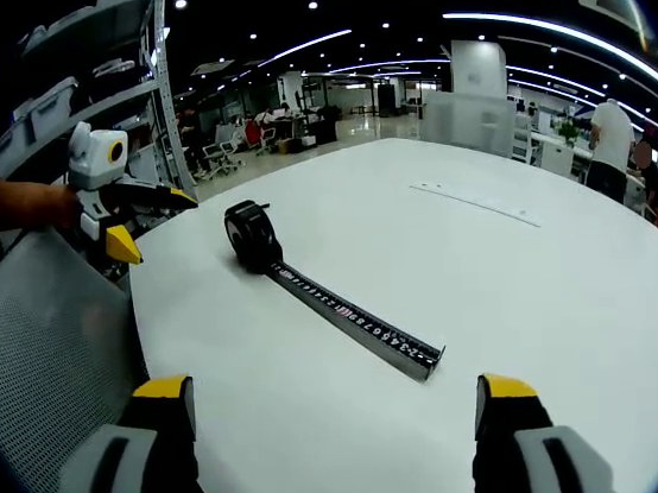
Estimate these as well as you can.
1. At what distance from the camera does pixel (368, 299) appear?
Estimated at 26.6 cm.
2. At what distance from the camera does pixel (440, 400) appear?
Estimated at 15.9 cm.
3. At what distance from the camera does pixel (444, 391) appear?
Estimated at 16.5 cm.
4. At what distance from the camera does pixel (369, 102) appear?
Estimated at 550.6 cm.
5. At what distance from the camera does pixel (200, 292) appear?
Estimated at 30.8 cm.
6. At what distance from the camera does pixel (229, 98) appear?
Estimated at 511.2 cm.
